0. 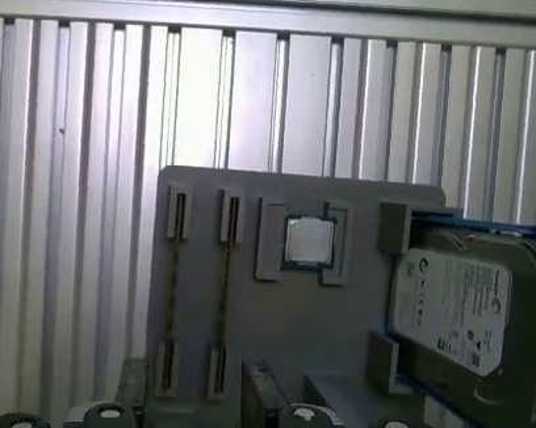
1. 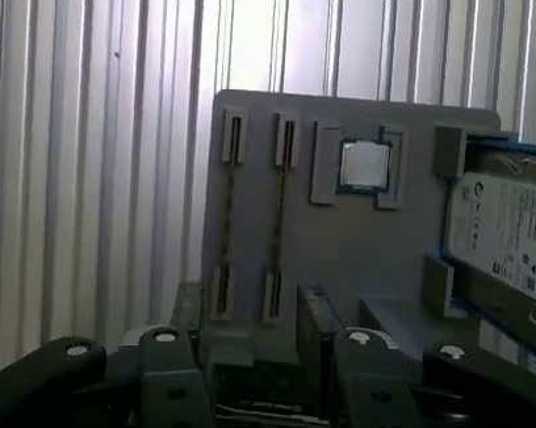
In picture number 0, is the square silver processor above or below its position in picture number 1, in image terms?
Below

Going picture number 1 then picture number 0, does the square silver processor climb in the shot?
No

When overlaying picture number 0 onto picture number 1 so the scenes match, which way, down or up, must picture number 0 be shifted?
Up

